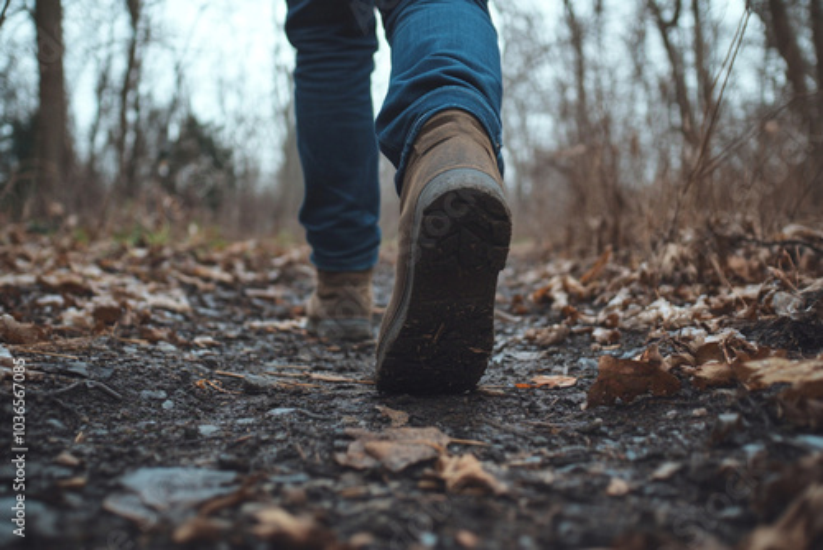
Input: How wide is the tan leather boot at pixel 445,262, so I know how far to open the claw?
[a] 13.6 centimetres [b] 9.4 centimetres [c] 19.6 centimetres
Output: [b] 9.4 centimetres
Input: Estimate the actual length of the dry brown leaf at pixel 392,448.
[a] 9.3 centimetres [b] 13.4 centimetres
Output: [a] 9.3 centimetres
